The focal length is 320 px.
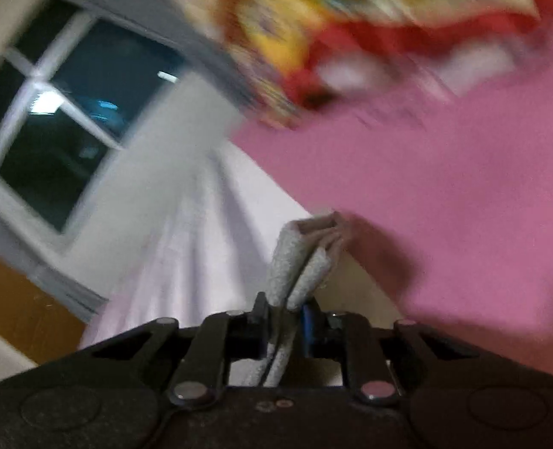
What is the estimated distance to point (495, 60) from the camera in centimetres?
20.7

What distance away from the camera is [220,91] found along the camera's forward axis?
1895 mm

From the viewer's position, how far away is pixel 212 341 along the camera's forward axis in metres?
0.078

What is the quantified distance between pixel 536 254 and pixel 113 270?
92.05 inches

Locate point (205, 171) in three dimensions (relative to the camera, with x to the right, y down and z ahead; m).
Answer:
(-0.257, -0.191, 1.113)

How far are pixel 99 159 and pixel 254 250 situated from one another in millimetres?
1979

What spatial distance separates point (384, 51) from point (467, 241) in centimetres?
28.6

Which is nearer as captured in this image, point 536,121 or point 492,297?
point 492,297

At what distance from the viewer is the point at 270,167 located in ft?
1.633

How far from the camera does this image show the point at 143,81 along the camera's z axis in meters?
1.805

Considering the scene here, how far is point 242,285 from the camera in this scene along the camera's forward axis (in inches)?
12.57

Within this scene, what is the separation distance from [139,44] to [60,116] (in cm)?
72.4

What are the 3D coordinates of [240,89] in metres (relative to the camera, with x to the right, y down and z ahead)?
(-0.228, -0.834, 1.840)

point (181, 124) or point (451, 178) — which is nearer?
point (451, 178)

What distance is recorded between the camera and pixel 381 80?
0.372 meters

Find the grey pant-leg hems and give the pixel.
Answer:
(307, 259)

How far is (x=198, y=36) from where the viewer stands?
1.685 m

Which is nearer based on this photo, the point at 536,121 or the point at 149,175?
the point at 536,121
